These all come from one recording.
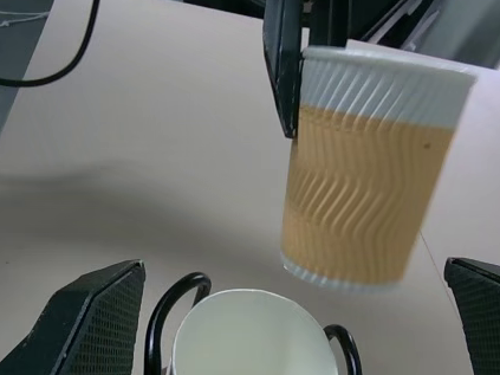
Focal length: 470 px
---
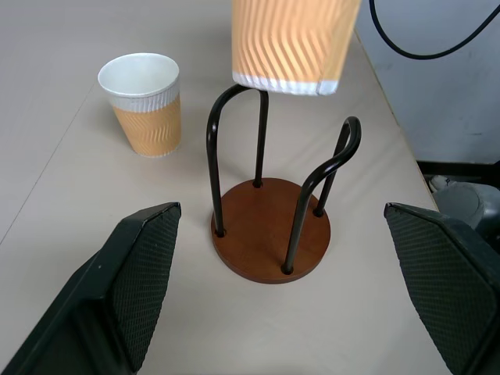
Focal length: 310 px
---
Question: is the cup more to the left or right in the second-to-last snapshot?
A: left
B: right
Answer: B

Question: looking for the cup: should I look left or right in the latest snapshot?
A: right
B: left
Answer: B

